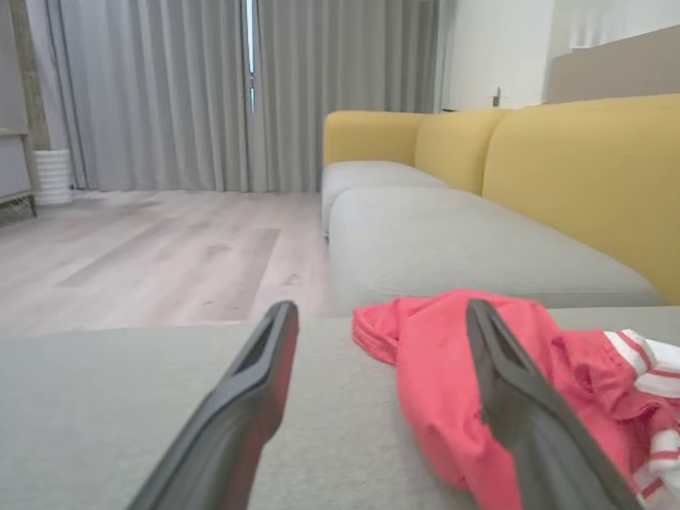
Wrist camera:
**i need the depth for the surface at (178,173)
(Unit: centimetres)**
About 373cm.

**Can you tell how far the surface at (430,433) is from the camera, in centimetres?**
About 23cm.

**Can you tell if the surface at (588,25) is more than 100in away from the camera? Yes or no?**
No.

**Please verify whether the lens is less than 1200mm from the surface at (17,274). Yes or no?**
No.

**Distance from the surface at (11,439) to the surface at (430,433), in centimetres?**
About 28cm.

